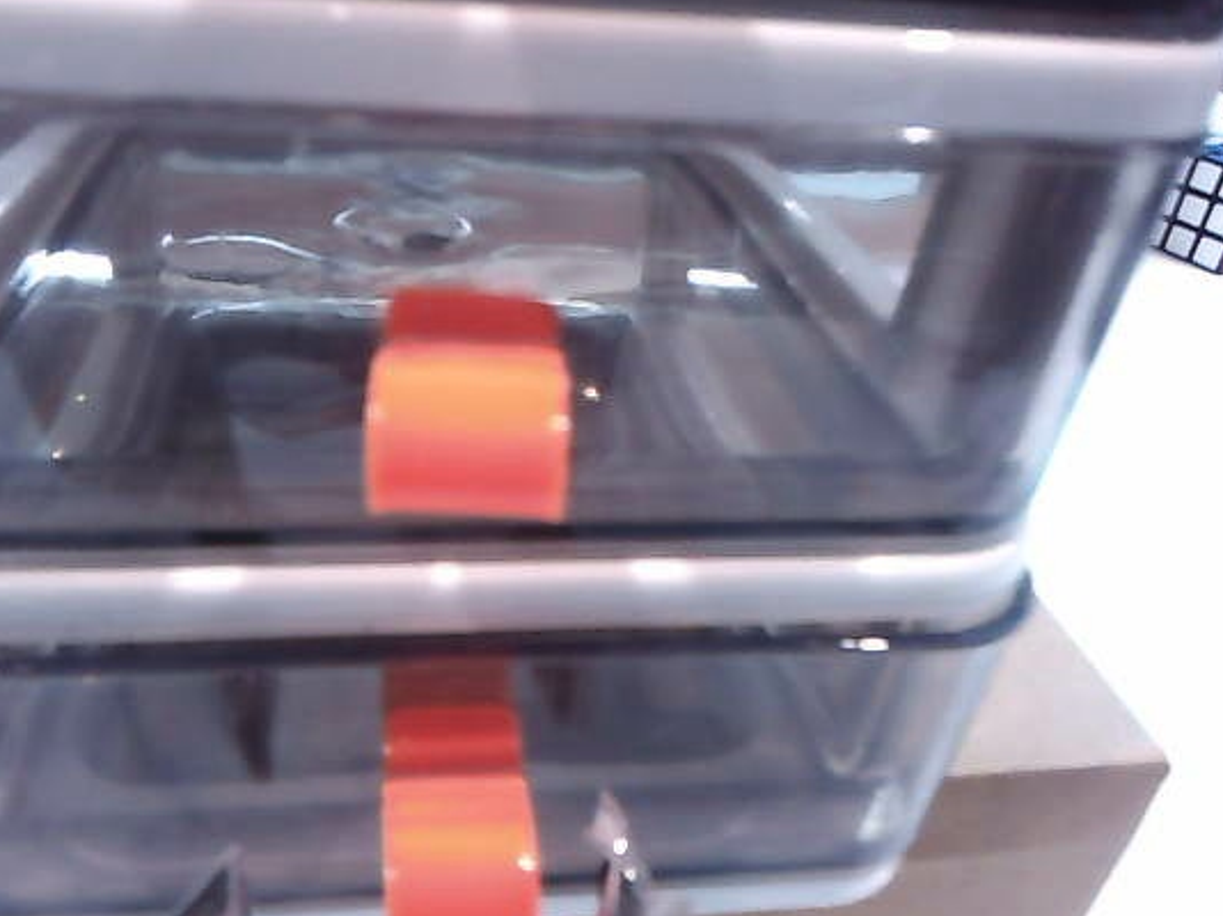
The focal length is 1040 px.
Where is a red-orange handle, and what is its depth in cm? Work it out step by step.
Location: (456, 855)
Edges: (381, 805), (532, 795)
Size in the image = √((532 - 381)² + (805 - 795)²) = 151 px
True size ≈ 1.7 cm
Distance from the camera = focal length · true size / size in the image = 1040 · 1.7 / 151 = 11.7 cm
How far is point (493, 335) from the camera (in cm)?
10.1
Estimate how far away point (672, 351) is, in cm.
11.1
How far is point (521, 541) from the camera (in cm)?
11.3
